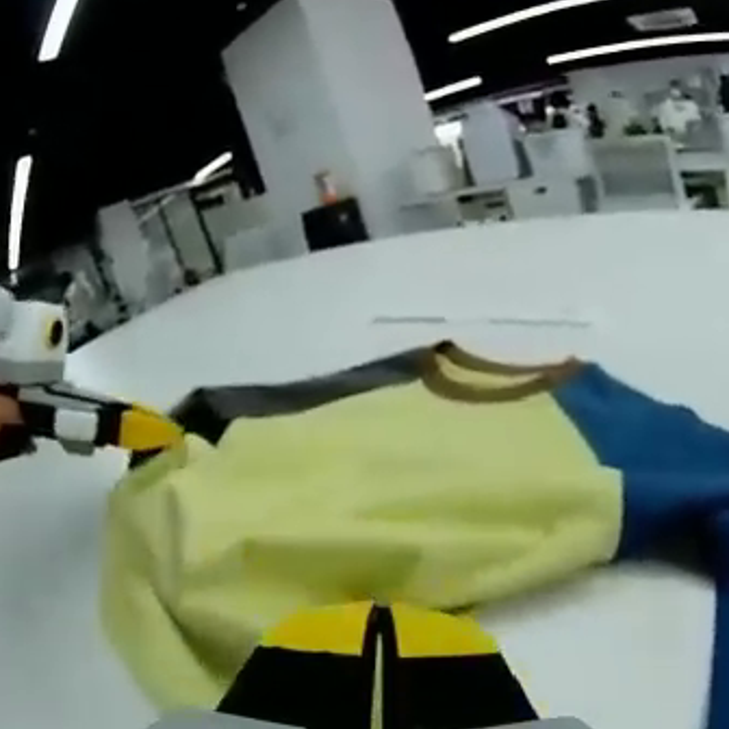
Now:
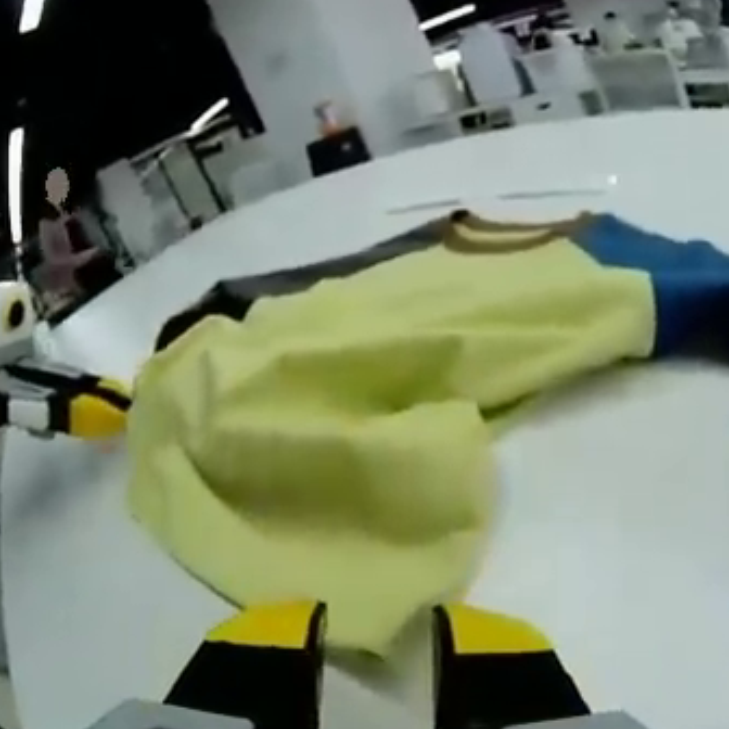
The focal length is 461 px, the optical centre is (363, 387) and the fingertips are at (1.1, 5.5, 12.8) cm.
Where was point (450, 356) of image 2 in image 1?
[411, 565]
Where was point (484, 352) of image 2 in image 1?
[446, 559]
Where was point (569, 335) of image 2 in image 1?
[532, 541]
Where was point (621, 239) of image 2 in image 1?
[603, 399]
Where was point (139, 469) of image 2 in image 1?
[110, 590]
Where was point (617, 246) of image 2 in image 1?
[597, 411]
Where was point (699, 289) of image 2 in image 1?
[669, 498]
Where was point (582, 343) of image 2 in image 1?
[543, 552]
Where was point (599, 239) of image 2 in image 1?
[581, 398]
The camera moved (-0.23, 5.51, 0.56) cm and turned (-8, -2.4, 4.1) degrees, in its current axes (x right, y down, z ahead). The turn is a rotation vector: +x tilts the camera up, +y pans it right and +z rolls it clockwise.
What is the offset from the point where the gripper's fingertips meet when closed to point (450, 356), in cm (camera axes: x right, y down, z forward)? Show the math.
In image 1: (411, 565)
Lens distortion: small
Without the rotation = (411, 565) rotated by (8, 2.4, -4.1) degrees = (438, 491)
Disparity in y = 491 - 356 = 135 px
Pixels from centre = 491 - 387 = 104 px
Depth = (focal length * move down - pixels from centre * move ahead) / disparity = (461 * 5.51 - 104 * 0.56) / 135 = (2540.11 - 58.24) / 135 = 2481.87 / 135 = 18.4 cm
Right of the camera = (x - centre x) * depth / focal length = (450 - 363) * 18.4 / 461 = 3.5 cm
Down from the camera = (y - centre y) * depth / focal length = (356 - 387) * 18.4 / 461 = -1.2 cm
From the fingertips = (right, down, depth) - fingertips = (3.5, -1.2, 18.4) - (1.1, 5.5, 12.8) = (2.4, -6.7, 5.6) cm
Would the fingertips close on that exact spot? no
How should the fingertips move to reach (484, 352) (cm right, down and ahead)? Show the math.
In image 1: (446, 559)
Lens distortion: small
Without the rotation = (446, 559) rotated by (8, 2.4, -4.1) degrees = (472, 483)
Disparity in y = 483 - 352 = 131 px
Pixels from centre = 483 - 387 = 96 px
Depth = (focal length * move down - pixels from centre * move ahead) / disparity = (461 * 5.51 - 96 * 0.56) / 131 = (2540.11 - 53.76) / 131 = 2486.35 / 131 = 19.0 cm
Right of the camera = (x - centre x) * depth / focal length = (484 - 363) * 19.0 / 461 = 5.0 cm
Down from the camera = (y - centre y) * depth / focal length = (352 - 387) * 19.0 / 461 = -1.4 cm
From the fingertips = (right, down, depth) - fingertips = (5.0, -1.4, 19.0) - (1.1, 5.5, 12.8) = (3.9, -6.9, 6.2) cm
Would the fingertips close on that exact spot? no
